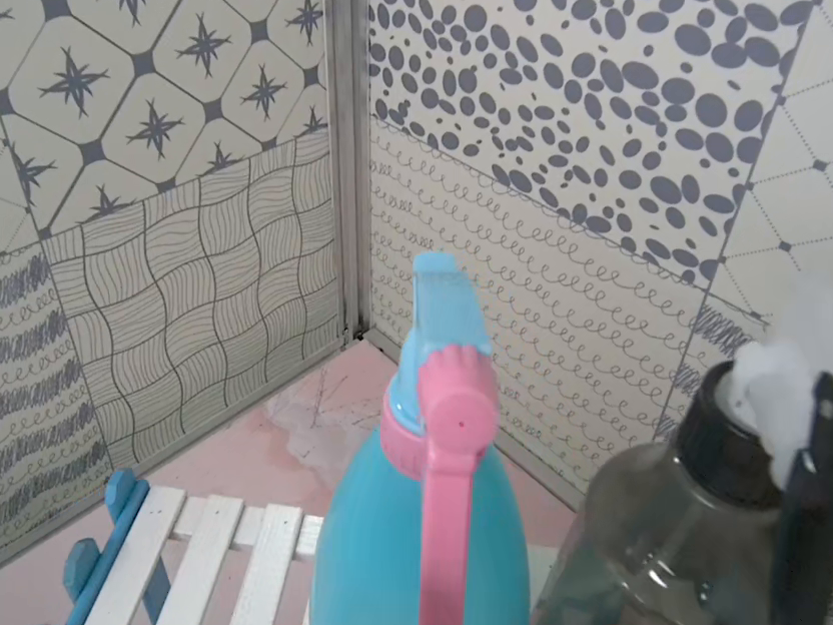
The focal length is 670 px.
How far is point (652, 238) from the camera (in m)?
0.516
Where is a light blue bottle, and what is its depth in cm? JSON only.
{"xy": [457, 577], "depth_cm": 14.3}
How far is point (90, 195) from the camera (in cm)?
57.7
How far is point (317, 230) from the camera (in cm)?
79.4
